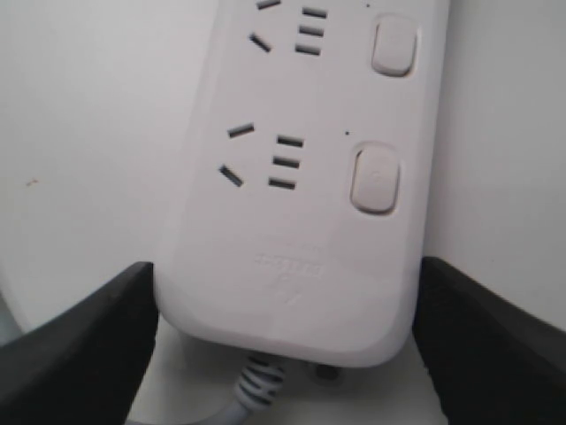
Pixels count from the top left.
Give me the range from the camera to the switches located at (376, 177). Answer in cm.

11.6 cm

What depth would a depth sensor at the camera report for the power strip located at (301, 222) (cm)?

11.2 cm

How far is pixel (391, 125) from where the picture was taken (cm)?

12.1 cm

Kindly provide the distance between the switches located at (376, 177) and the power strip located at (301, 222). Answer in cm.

2.4 cm

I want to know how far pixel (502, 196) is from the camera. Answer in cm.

15.4 cm

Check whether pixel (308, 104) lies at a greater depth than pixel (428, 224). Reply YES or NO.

NO

